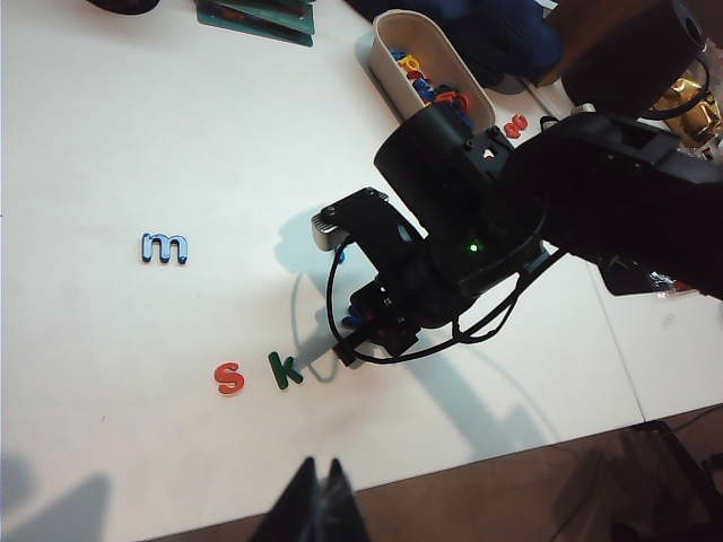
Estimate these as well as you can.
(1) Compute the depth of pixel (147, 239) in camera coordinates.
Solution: around 41.7cm
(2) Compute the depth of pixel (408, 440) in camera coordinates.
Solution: around 45.8cm
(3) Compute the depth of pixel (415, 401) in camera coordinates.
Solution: around 47.8cm
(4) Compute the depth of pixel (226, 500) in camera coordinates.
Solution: around 37.2cm
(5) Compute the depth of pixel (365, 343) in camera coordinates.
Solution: around 47.4cm
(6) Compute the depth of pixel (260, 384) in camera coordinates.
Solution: around 41.7cm
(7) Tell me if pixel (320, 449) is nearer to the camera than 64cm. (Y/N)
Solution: Y
